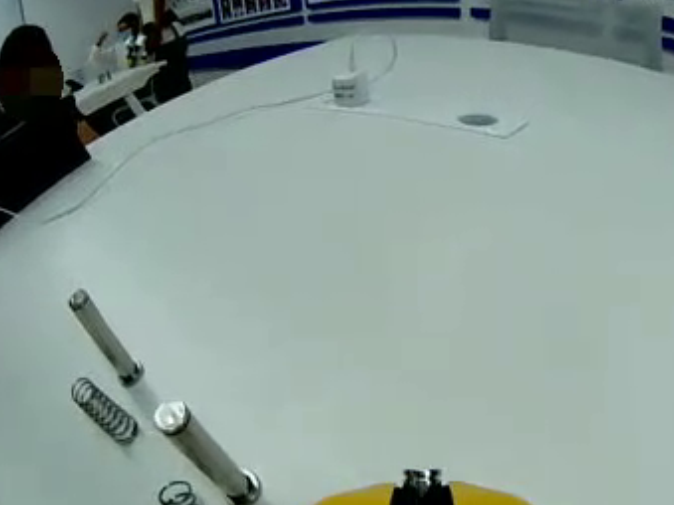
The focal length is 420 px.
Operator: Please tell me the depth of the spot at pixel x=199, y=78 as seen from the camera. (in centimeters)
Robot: 410.1 cm
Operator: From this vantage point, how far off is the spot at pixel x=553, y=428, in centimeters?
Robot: 13.8 cm
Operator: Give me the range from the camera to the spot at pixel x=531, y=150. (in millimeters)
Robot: 338 mm
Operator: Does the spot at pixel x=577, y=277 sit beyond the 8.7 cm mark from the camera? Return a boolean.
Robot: true
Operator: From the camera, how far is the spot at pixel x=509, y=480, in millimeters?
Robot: 126 mm
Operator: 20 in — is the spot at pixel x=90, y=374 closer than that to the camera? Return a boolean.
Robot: true
